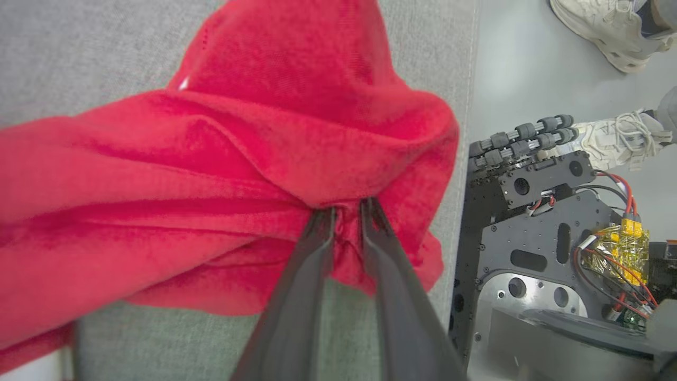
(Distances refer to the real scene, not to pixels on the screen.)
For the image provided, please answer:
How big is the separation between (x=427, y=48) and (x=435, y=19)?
2.4cm

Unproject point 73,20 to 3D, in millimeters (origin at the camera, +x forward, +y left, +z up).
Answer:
(107, 118, 72)

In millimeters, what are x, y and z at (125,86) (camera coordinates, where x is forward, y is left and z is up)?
(111, 94, 42)

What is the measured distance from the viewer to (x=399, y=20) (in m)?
0.153

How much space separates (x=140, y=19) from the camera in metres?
0.116

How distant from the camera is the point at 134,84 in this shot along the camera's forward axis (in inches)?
4.41

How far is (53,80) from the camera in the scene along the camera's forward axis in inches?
4.06

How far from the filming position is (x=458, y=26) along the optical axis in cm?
16.8

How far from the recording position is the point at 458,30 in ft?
0.548

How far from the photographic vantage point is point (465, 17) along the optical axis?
0.563 feet

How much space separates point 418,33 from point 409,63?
0.022m

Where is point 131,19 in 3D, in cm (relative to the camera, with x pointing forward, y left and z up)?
(11.5, 9.6, 7.6)

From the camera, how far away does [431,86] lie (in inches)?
6.02

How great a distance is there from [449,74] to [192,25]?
0.472 ft

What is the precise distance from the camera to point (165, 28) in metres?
0.118
